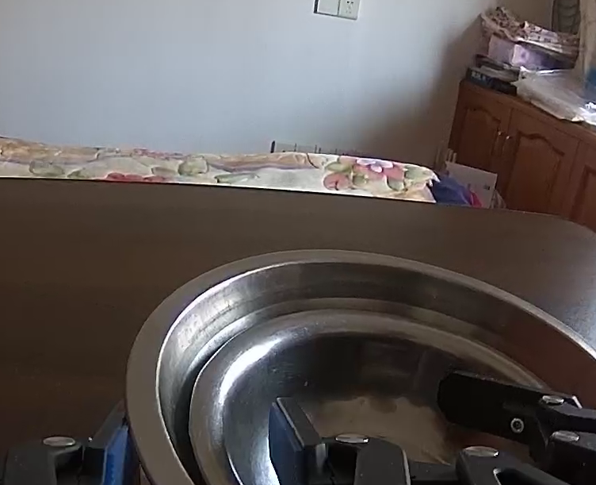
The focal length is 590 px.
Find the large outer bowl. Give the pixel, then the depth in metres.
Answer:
(363, 273), 0.215 metres

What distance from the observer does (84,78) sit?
6.325 ft

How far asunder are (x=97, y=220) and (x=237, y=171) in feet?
3.208

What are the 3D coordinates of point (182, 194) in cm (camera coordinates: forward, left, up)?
(47.4, 9.3, 4.0)

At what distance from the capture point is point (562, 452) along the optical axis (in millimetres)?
143

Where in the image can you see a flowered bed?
[124, 159]

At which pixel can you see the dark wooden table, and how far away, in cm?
(45, 282), 32.2 cm

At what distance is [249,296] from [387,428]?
6.8 centimetres

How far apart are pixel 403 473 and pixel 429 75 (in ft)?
7.667

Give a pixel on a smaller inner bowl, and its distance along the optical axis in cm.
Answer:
(324, 352), 20.3 cm

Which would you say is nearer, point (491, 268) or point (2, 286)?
point (2, 286)

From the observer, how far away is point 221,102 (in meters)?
2.106

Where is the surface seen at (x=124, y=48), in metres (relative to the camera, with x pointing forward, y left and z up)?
(1.925, 0.583, 0.681)

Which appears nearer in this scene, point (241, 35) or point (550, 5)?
point (241, 35)

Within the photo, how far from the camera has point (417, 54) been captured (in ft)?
7.248

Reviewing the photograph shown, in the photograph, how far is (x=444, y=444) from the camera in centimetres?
19.8

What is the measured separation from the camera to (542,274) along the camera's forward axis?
0.462 meters

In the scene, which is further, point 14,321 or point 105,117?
point 105,117

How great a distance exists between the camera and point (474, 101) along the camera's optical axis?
7.277 ft

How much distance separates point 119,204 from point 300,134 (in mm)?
1847

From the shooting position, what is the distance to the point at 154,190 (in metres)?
0.469
